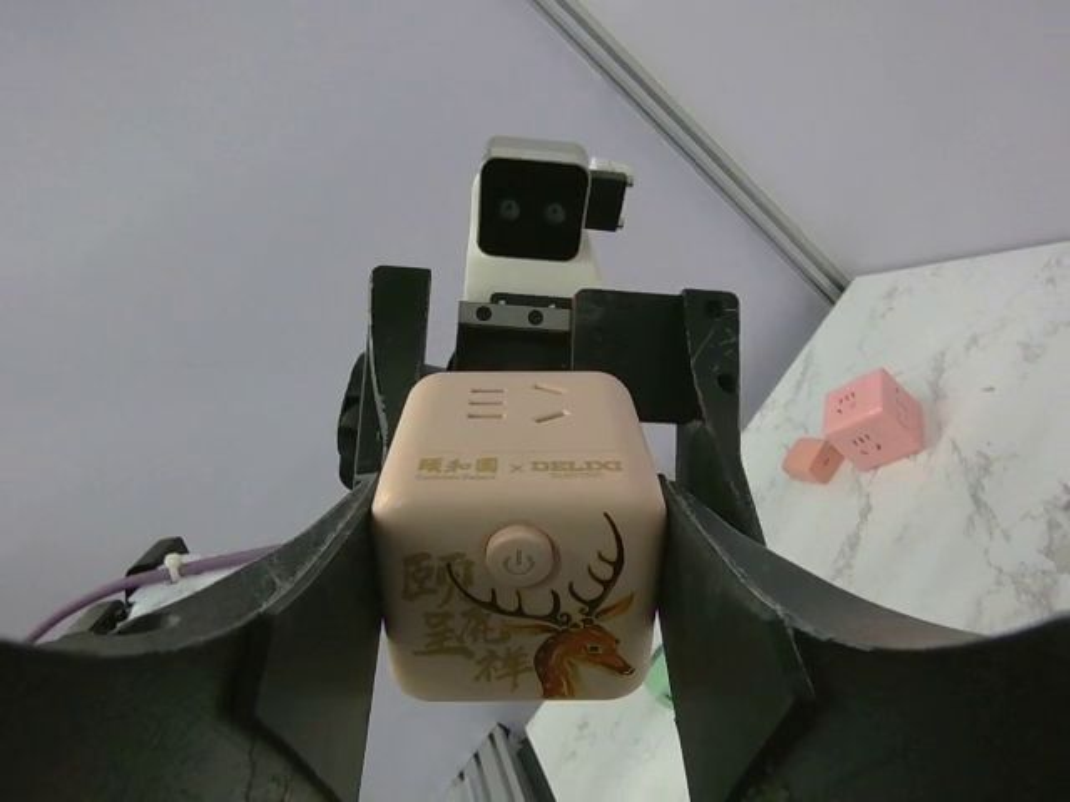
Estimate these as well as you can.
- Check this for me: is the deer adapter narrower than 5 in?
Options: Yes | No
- Yes
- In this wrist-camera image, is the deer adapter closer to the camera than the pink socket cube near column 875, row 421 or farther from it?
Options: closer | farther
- closer
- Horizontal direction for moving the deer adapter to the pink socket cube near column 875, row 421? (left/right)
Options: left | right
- right
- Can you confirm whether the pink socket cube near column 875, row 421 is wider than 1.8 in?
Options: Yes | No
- Yes
